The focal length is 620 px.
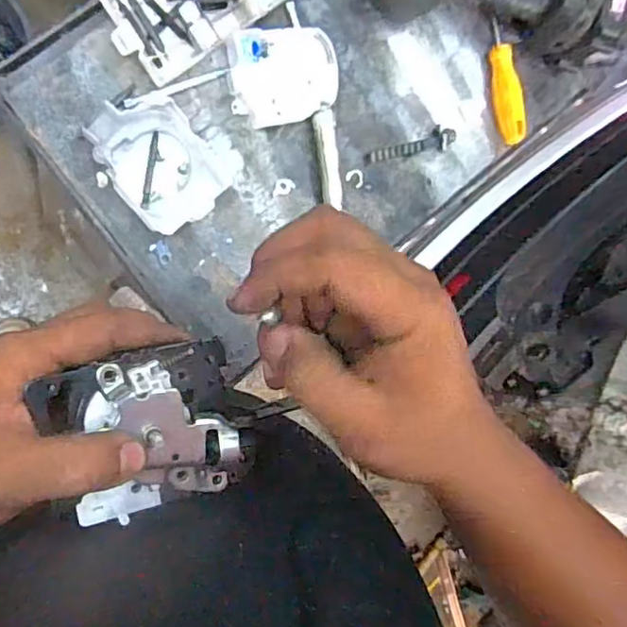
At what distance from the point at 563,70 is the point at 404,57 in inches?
6.50

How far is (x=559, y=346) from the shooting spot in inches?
43.09

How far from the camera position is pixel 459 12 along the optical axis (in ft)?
2.064

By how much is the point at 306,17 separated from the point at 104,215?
0.826ft

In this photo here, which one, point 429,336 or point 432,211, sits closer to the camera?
point 429,336

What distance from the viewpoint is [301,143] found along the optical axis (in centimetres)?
57.1

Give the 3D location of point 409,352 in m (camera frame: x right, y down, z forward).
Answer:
(0.038, 0.018, 0.265)

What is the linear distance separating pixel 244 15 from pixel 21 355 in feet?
1.315

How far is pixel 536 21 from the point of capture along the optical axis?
0.610 metres

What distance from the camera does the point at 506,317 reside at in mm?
1106

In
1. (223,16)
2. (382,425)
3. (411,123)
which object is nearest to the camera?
(382,425)

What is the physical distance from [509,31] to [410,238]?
21.2 cm

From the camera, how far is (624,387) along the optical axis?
0.944m

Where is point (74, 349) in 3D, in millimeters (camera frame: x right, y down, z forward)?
(-116, 18, 282)

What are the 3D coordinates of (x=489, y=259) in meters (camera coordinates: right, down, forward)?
(0.292, -0.087, 1.118)

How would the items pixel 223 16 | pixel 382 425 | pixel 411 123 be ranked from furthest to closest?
pixel 411 123
pixel 223 16
pixel 382 425

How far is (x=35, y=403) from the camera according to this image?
0.872ft

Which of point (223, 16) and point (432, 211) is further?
point (432, 211)

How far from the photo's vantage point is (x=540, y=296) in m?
1.100

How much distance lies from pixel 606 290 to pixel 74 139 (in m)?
0.920

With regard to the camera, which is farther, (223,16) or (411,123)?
(411,123)

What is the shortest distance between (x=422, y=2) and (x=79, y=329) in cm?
43.5

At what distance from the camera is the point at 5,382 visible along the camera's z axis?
259 mm
